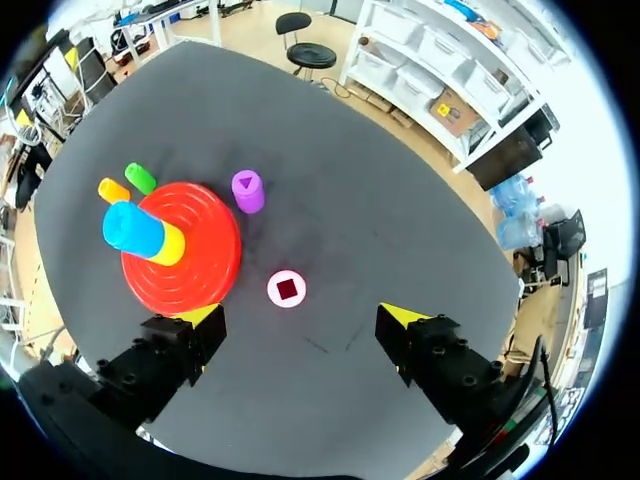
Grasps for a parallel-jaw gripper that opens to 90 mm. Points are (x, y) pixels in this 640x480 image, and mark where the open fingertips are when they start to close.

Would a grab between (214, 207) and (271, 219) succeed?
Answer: No

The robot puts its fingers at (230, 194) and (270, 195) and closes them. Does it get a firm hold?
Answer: Yes

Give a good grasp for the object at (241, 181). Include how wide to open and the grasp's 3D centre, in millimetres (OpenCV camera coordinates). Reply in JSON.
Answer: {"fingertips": [[228, 202], [271, 189]], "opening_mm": 54, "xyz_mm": [-69, -45, 241]}

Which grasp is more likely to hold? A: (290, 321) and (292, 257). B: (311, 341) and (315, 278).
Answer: A

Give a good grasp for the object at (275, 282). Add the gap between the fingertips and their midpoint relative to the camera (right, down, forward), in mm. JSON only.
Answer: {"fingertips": [[275, 312], [296, 265]], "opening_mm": 56, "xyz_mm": [-23, 59, 220]}

